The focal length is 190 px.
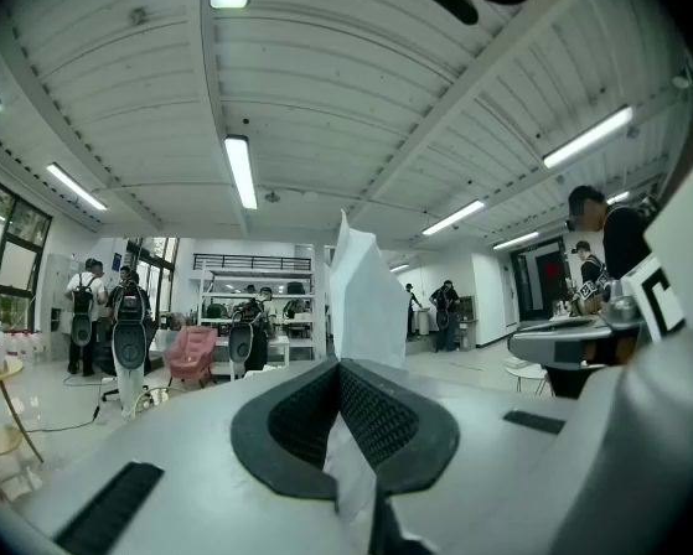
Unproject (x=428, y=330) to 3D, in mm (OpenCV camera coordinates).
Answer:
(2470, 1597, 5336)

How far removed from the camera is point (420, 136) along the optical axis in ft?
4.866

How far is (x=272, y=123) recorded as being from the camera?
1353 millimetres

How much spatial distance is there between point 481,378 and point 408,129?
347.7 centimetres

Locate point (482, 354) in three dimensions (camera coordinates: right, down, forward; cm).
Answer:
(292.5, 167.3, 339.3)

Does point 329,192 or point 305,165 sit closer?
point 305,165

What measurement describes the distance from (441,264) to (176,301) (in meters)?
9.997

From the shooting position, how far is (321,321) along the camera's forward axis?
3.484 meters

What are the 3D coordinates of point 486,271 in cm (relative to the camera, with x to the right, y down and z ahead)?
(383.3, -12.2, 448.3)

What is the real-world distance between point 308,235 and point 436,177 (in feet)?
8.675

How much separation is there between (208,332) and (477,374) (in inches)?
170.06

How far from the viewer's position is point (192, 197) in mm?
2239

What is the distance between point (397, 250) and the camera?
15.327ft

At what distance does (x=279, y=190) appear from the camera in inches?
95.49

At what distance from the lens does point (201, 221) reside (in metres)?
2.977

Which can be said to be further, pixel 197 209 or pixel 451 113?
pixel 197 209

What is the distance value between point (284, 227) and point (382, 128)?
2746 millimetres

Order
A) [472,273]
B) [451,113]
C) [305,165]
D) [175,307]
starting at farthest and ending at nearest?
[175,307]
[472,273]
[305,165]
[451,113]

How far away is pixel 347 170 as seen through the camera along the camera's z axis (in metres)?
2.148

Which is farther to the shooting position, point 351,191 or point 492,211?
point 492,211

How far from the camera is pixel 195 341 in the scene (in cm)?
229.2

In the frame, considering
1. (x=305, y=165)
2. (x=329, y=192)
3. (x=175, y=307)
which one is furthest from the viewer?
(x=175, y=307)

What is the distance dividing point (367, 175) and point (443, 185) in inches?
46.04
